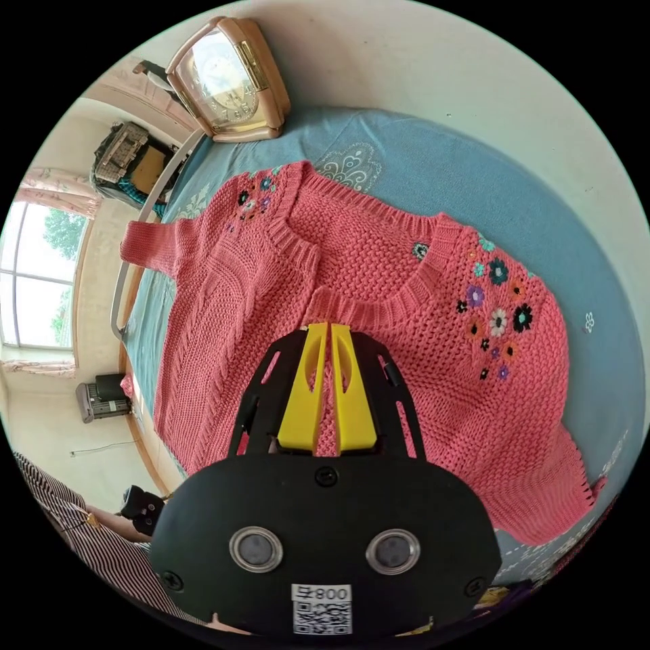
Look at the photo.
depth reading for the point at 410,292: 156 mm.
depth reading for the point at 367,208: 182 mm.
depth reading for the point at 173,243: 337 mm.
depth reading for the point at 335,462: 48 mm.
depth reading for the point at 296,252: 204 mm.
